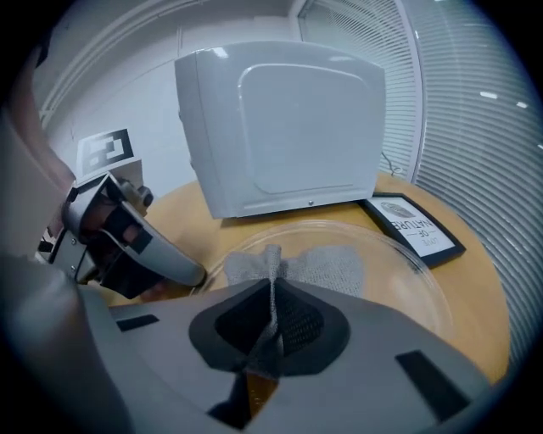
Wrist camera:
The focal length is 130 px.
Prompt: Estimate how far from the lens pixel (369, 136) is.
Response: Around 5.9in.

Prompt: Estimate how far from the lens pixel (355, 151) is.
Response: Around 6.4in.

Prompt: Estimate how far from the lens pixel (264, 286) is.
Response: Around 3.6in.

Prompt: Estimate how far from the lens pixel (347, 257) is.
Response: Around 4.8in.

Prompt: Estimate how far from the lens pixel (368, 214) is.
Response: Around 7.7in.

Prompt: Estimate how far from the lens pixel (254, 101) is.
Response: Around 4.6in.

